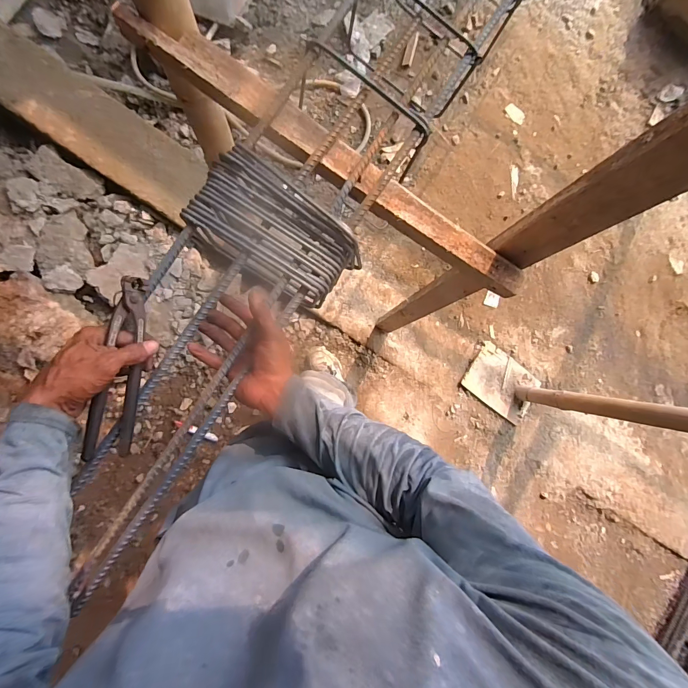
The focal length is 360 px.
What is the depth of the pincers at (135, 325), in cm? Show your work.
Endpoints: (124, 276), (92, 460)
Real span: about 22.6 cm
Span in pixels = sqrt((124 - 92)^2 + (460 - 276)^2) = 187 px
Depth = focal length * real span / span in pixels = 360 * 22.6 / 187 = 43.5 cm
